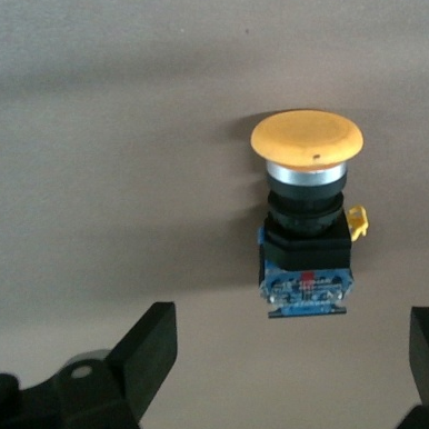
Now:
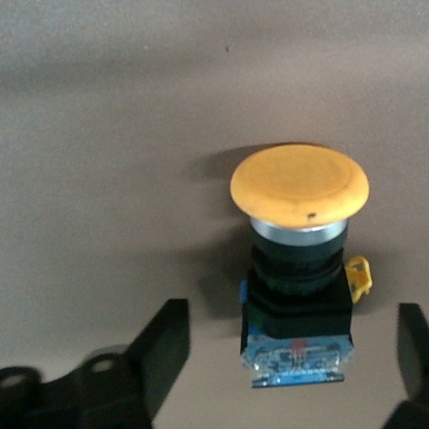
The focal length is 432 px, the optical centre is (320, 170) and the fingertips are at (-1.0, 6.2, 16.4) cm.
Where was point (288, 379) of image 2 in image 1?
[299, 310]
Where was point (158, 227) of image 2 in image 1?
[189, 185]
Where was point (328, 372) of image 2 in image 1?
[332, 305]
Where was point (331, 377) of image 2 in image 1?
[335, 309]
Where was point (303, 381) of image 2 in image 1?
[312, 312]
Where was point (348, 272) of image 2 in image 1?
[348, 217]
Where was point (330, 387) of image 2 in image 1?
[334, 318]
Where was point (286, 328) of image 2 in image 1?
[297, 261]
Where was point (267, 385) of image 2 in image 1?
[281, 315]
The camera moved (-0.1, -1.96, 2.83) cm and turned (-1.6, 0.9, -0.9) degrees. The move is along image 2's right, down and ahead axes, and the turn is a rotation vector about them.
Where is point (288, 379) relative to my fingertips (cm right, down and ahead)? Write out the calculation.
Match in image 1: (299, 310)
Lens distortion: small
Without the rotation = (299, 310) rotated by (1.6, -0.9, 0.9) degrees = (290, 297)
Parallax in y = 297 − 379 = -82 px
Pixels from centre = 297 − 170 = 127 px
Depth = (focal length × move down − pixels from centre × move ahead) / parallax = (432 × (-1.96) − 127 × 2.83) / (-82) = (-846.72 − 359.41) / (-82) = -1206.13 / (-82) = 14.7 cm
Right of the camera = (x − centre x) × depth / focal length = (288 − 320) × 14.7 / 432 = -1.1 cm
Down from the camera = (y − centre y) × depth / focal length = (379 − 170) × 14.7 / 432 = 7.1 cm
Offset = (right, down, depth) − fingertips = (-1.1, 7.1, 14.7) − (-1.0, 6.2, 16.4) = (-0.1, 0.9, -1.7) cm
Would the fingertips close on that exact spot? yes
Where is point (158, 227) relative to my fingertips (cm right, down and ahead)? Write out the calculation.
Match in image 1: (189, 185)
Lens distortion: small
Without the rotation = (189, 185) rotated by (1.6, -0.9, 0.9) degrees = (181, 171)
Parallax in y = 171 − 227 = -56 px
Pixels from centre = 171 − 170 = 1 px
Depth = (focal length × move down − pixels from centre × move ahead) / parallax = (432 × (-1.96) − 1 × 2.83) / (-56) = (-846.72 − 2.83) / (-56) = -849.55 / (-56) = 15.2 cm
Right of the camera = (x − centre x) × depth / focal length = (158 − 320) × 15.2 / 432 = -5.7 cm
Down from the camera = (y − centre y) × depth / focal length = (227 − 170) × 15.2 / 432 = 2.0 cm
Offset = (right, down, depth) − fingertips = (-5.7, 2.0, 15.2) − (-1.0, 6.2, 16.4) = (-4.7, -4.2, -1.2) cm
Would the fingertips close on that exact spot? no
